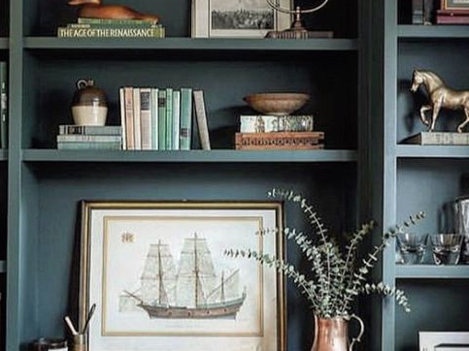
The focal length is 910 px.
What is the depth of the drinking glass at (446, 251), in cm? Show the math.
Edge pixels: (429, 242), (463, 242)
Real span ≈ 11.7 cm
Span in pixels = 463 - 429 = 34 px
Distance from the camera = focal length · real span / span in pixels = 910 · 11.7 / 34 = 313.1 cm
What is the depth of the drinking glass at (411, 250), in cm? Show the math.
Edge pixels: (411, 232), (411, 264)
Real span ≈ 11.1 cm
Span in pixels = 264 - 232 = 32 px
Distance from the camera = focal length · real span / span in pixels = 910 · 11.1 / 32 = 315.7 cm
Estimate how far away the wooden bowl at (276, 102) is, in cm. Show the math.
Edge pixels: (244, 100), (309, 100)
Real span ≈ 22.8 cm
Span in pixels = 309 - 244 = 65 px
Distance from the camera = focal length · real span / span in pixels = 910 · 22.8 / 65 = 319.2 cm
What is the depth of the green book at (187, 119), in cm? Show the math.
Edge pixels: (186, 88), (186, 150)
Real span ≈ 22.1 cm
Span in pixels = 150 - 88 = 62 px
Distance from the camera = focal length · real span / span in pixels = 910 · 22.1 / 62 = 324.4 cm
